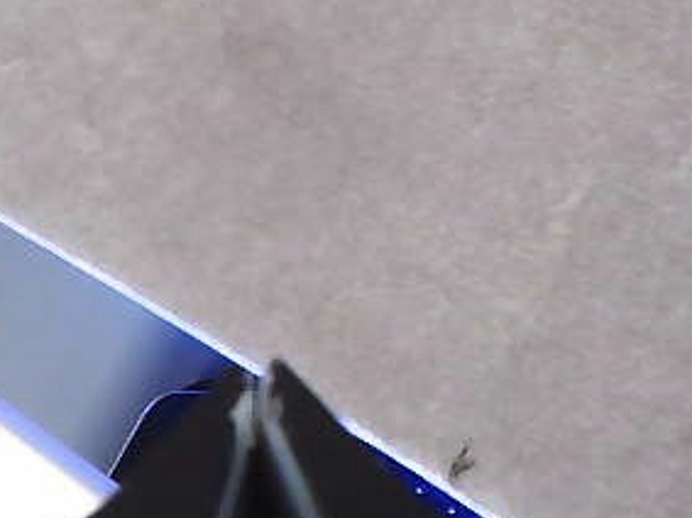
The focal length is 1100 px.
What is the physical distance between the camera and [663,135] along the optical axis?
0.920 ft

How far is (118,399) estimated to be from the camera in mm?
1128

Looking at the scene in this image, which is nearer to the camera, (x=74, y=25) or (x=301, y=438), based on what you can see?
(x=301, y=438)

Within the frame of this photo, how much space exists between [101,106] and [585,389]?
6.43 inches

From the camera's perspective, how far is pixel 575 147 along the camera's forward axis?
286 millimetres

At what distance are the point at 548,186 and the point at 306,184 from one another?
0.066 meters

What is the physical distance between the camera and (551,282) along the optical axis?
28.3 centimetres

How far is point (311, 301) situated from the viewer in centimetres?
30.0

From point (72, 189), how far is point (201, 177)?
0.043 meters

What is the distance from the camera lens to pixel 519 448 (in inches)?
10.96

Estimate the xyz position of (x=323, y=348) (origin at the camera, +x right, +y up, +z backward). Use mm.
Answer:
(-6, -24, -297)

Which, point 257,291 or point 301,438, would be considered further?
point 257,291

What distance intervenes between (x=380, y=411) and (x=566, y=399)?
0.153 ft

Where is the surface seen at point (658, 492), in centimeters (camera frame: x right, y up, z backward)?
(7.2, -5.4, -26.8)

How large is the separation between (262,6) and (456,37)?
60 millimetres

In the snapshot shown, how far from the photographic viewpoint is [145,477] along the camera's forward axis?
92 mm

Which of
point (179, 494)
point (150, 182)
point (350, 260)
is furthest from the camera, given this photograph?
point (150, 182)

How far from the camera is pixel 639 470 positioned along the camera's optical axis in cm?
27.0

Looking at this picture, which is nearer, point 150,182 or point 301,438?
point 301,438

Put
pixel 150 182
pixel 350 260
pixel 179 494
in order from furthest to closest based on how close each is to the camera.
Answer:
1. pixel 150 182
2. pixel 350 260
3. pixel 179 494

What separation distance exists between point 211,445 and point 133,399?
3.453ft

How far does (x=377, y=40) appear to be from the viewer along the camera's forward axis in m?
0.308

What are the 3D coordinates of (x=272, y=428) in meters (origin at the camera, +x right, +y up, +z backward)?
(-0.007, -0.016, -0.102)
